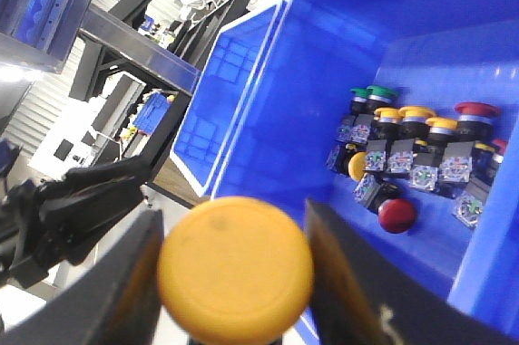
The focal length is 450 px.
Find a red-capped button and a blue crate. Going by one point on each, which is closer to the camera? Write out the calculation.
Red-capped button: pixel (396, 213), depth ~ 46.1 cm
Blue crate: pixel (238, 54), depth ~ 104.9 cm
Depths: 46.1 < 104.9
Answer: red-capped button
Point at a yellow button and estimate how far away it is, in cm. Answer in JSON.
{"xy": [235, 263], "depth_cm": 10.5}
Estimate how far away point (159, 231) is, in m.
0.103
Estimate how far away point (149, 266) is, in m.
0.095
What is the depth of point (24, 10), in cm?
65.3
